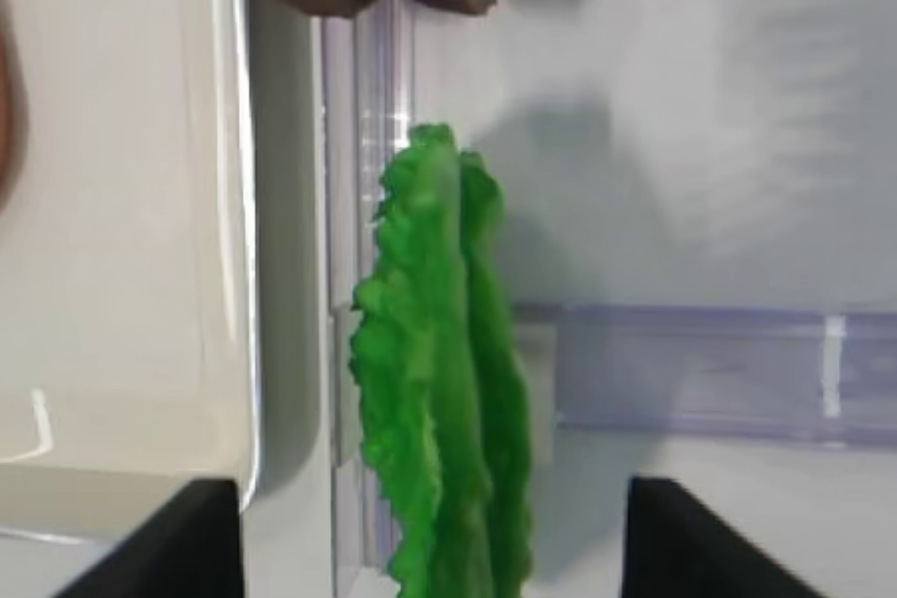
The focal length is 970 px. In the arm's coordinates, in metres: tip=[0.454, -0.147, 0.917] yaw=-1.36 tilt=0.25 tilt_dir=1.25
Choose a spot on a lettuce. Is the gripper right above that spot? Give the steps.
Lettuce: pixel (449, 473)
Going straight down, the gripper lands at: (497, 405)
Gap right in the picture ≈ -0.006 m
Gap up in the picture ≈ -0.008 m
Picture right, in the arm's axes = (cos(yaw), sin(yaw)) = (cos(-1.36), sin(-1.36)) = (0.209, -0.978)
Picture up, in the arm's axes = (-sin(yaw), cos(yaw)) = (0.978, 0.209)
Move = gap right × picture right + gap up × picture up = -0.006 × (0.209, -0.978) + (-0.008) × (0.978, 0.209) = (-0.009, 0.004) m
Goal = tip + move = (0.454, -0.147) + (-0.009, 0.004) = (0.445, -0.143) m
Distance to move = √((-0.009)² + 0.004²) = 0.010 m
Lined up (within 0.02 m)? 0.010 < 0.02, so yes
